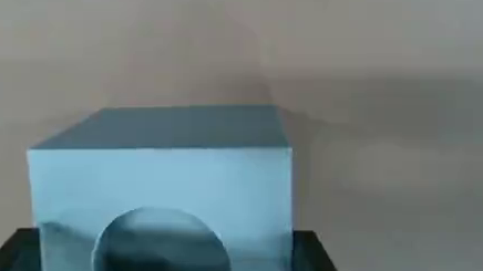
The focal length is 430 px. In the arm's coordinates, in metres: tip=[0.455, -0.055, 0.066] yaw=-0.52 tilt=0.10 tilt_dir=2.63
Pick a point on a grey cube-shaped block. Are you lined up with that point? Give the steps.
Grey cube-shaped block: at (163, 218)
Spot straight below the gripper: (169, 232)
Offset right in the picture ≈ -0.002 m
Offset up in the picture ≈ 0.006 m
Picture right, in the arm's axes = (cos(yaw), sin(yaw)) = (cos(-0.52), sin(-0.52)) = (0.868, -0.497)
Picture up, in the arm's axes = (-sin(yaw), cos(yaw)) = (0.497, 0.868)
Move = offset right * picture right + offset up * picture up = -0.002 * (0.868, -0.497) + 0.006 * (0.497, 0.868) = (0.001, 0.006) m
Goal = tip + move = (0.455, -0.055) + (0.001, 0.006) = (0.456, -0.049) m
Length of the move = sqrt(0.001^2 + 0.006^2) = 0.006 m
Lined up (within 0.02 m)? 0.006 < 0.02, so yes
